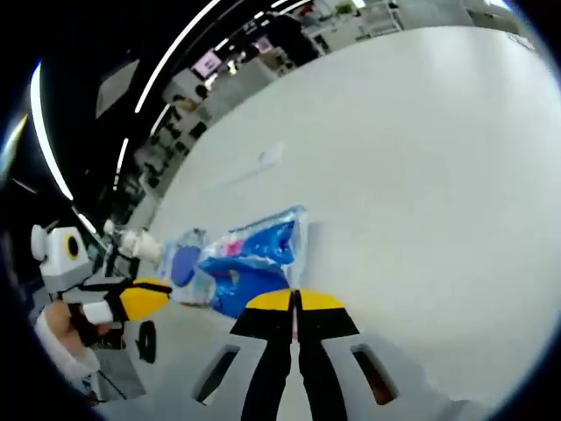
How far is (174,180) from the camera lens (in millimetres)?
752

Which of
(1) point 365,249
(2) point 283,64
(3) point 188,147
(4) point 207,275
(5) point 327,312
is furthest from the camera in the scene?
(3) point 188,147

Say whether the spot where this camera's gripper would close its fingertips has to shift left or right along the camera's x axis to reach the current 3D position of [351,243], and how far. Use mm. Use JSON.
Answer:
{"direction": "right", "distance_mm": 39}

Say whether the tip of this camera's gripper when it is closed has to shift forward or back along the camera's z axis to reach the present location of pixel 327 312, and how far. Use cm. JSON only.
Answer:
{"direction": "back", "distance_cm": 4.7}

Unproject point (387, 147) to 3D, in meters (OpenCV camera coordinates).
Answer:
(0.102, -0.061, 0.171)

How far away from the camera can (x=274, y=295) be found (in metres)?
0.100

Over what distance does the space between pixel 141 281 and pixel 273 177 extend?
0.714 feet

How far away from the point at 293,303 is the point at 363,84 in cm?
35.0

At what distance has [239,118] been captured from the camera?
59.8 centimetres

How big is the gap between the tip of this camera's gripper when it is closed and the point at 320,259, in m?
0.031

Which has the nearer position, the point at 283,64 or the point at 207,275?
the point at 207,275

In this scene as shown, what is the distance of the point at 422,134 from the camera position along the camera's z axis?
0.150 metres

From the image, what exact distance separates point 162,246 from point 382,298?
413mm

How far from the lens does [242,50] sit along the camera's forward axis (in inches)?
79.31

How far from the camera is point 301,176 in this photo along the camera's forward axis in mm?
225

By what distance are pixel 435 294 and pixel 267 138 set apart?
0.352 meters

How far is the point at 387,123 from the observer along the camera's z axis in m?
0.187

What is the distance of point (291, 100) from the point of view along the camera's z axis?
0.401m

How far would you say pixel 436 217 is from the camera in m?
0.110

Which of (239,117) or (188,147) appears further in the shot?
(188,147)

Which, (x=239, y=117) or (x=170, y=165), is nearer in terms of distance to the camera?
(x=239, y=117)

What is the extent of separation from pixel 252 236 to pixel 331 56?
0.664m

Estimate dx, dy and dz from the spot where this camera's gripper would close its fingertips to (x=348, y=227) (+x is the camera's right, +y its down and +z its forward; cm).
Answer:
(3.9, -3.6, 2.6)

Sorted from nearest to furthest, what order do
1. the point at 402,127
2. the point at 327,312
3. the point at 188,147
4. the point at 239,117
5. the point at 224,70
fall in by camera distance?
the point at 327,312 < the point at 402,127 < the point at 239,117 < the point at 224,70 < the point at 188,147

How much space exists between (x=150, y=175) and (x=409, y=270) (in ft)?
17.676

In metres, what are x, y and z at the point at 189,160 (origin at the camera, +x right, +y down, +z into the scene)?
(-0.455, -0.201, 0.742)

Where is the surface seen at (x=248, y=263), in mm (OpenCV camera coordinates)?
(-36, 50, 153)
